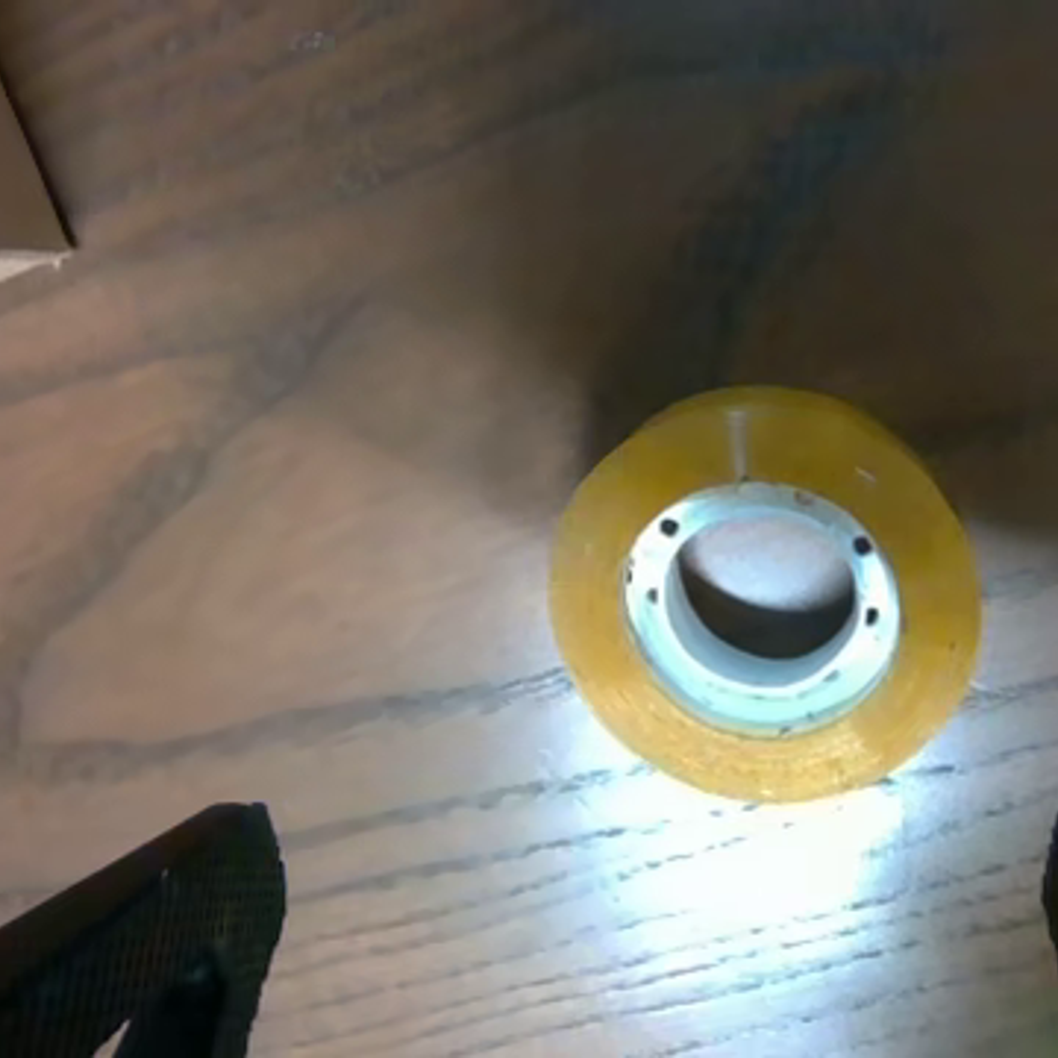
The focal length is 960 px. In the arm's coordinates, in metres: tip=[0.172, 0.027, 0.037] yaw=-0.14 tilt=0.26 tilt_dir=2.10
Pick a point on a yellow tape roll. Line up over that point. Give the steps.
Yellow tape roll: at (765, 589)
Going straight down, the gripper lands at: (696, 729)
Gap right in the picture ≈ 0.007 m
Gap up in the picture ≈ 0.014 m
Picture right, in the arm's axes = (cos(yaw), sin(yaw)) = (cos(-0.14), sin(-0.14)) = (0.990, -0.140)
Picture up, in the arm's axes = (-sin(yaw), cos(yaw)) = (0.140, 0.990)
Move = gap right * picture right + gap up * picture up = 0.007 * (0.990, -0.140) + 0.014 * (0.140, 0.990) = (0.009, 0.013) m
Goal = tip + move = (0.172, 0.027) + (0.009, 0.013) = (0.181, 0.040) m
Length of the move = sqrt(0.009^2 + 0.013^2) = 0.016 m
Already lined up (within 0.02 m)? 0.016 < 0.02, so yes
